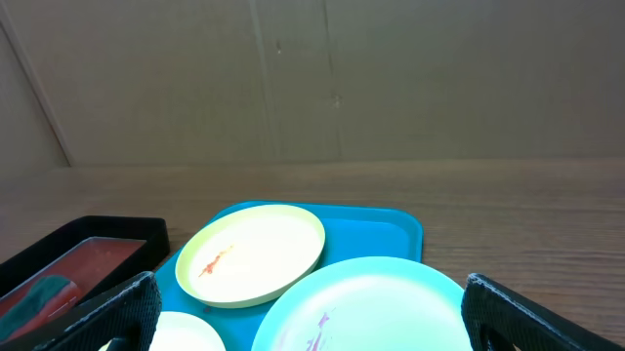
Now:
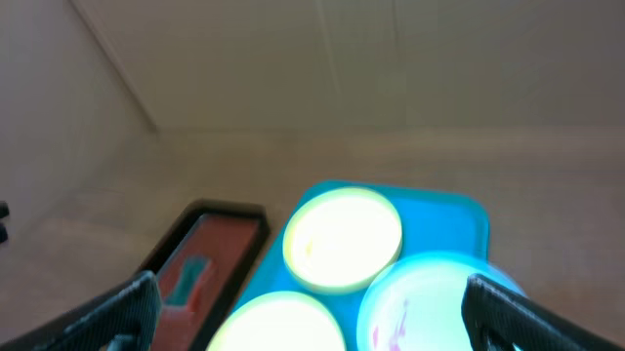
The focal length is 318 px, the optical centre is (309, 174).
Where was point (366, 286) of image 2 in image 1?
[277, 296]
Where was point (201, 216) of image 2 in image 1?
[86, 240]
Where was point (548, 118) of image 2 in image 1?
[471, 149]
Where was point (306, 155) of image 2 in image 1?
[230, 183]
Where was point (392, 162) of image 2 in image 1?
[321, 186]
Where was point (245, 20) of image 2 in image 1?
[181, 41]
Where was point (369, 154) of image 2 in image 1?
[299, 181]
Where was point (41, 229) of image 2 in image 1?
out of view
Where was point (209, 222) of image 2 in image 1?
[93, 246]
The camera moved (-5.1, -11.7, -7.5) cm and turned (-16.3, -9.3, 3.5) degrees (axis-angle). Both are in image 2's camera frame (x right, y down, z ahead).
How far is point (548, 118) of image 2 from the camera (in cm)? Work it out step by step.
In image 1: (471, 149)
Lens distortion: small
Without the rotation = (471, 149) rotated by (16.3, 9.3, -3.5) degrees = (554, 31)
Parallax in y = 31 - 118 = -87 px
Pixels from centre = 31 - 174 = -143 px
Depth = (focal length * move down - pixels from centre * move ahead) / parallax = (318 * (-11.7) - (-143) * (-7.5)) / (-87) = (-3720.6 - 1072.5) / (-87) = -4793.1 / (-87) = 55.1 cm
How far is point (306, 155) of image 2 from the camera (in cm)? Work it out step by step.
In image 1: (230, 183)
Lens distortion: small
Without the rotation = (230, 183) rotated by (16.3, 9.3, -3.5) degrees = (280, 95)
Parallax in y = 95 - 155 = -60 px
Pixels from centre = 95 - 174 = -79 px
Depth = (focal length * move down - pixels from centre * move ahead) / parallax = (318 * (-11.7) - (-79) * (-7.5)) / (-60) = (-3720.6 - 592.5) / (-60) = -4313.1 / (-60) = 71.9 cm
